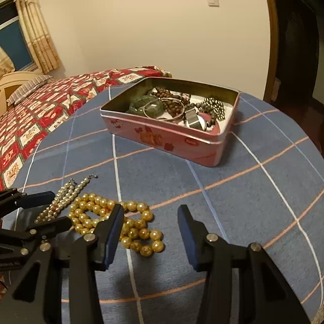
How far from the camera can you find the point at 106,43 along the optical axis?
4.433 feet

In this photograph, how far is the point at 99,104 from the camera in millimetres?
326

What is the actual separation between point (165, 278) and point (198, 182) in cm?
10.6

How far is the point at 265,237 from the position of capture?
0.112 metres

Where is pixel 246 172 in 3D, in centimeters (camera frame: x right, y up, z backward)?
(10.4, -1.2, -16.7)

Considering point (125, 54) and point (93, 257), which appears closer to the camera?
point (93, 257)

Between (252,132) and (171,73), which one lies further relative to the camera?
(171,73)

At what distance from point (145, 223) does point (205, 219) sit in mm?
59

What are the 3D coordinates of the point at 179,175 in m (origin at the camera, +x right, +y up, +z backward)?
(0.021, -0.015, -0.177)

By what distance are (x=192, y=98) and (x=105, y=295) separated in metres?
0.332

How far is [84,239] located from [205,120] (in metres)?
0.226

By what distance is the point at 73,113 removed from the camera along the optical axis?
31.8cm

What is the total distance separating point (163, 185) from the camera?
0.170 m

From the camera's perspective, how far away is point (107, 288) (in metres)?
0.097

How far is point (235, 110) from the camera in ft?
0.666

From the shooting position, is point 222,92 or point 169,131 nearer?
point 169,131

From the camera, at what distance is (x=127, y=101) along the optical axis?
27.5cm
